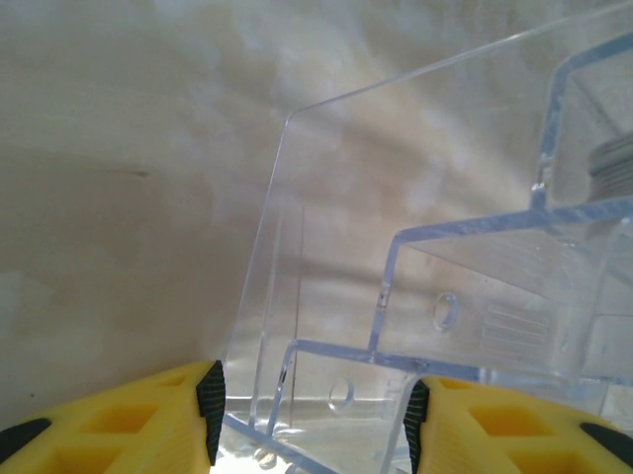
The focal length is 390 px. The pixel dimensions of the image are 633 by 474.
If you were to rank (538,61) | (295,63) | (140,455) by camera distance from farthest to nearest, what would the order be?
(538,61)
(295,63)
(140,455)

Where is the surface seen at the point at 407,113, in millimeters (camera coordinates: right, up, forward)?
(34, 44, 133)

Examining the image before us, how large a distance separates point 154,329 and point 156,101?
1.99 inches

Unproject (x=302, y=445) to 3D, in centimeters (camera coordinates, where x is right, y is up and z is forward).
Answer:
(-0.2, -6.4, 11.9)

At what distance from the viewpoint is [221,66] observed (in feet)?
0.303

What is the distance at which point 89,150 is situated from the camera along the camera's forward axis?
7.7cm

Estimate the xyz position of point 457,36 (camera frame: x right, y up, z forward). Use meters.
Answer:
(0.056, 0.078, 0.147)

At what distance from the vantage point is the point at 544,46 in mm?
190

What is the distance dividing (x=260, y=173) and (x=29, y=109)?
50mm

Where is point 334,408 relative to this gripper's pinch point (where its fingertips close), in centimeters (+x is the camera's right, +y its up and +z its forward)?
(0.7, -2.0, 3.2)

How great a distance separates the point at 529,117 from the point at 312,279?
0.481 feet

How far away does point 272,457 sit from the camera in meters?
0.110

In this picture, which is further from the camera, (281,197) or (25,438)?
(281,197)

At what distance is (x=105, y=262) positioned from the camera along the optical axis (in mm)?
80

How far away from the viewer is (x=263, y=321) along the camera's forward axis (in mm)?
105

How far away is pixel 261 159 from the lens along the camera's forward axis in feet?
0.330

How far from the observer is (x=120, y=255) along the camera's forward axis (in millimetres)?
82

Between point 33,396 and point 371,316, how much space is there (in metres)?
0.093

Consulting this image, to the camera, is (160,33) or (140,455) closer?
(140,455)

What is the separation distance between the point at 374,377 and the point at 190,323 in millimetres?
73

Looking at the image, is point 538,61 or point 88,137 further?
point 538,61

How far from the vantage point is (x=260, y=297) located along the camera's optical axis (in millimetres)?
103

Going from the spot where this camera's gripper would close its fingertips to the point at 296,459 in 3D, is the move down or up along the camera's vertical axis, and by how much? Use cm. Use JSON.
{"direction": "down", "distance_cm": 3.2}

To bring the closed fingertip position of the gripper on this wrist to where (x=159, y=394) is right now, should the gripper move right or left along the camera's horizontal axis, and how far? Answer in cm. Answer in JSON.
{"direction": "left", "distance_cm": 2.9}

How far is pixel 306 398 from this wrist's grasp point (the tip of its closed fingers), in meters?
0.027

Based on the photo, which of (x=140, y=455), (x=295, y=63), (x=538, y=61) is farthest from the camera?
(x=538, y=61)

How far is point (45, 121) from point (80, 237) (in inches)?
0.89
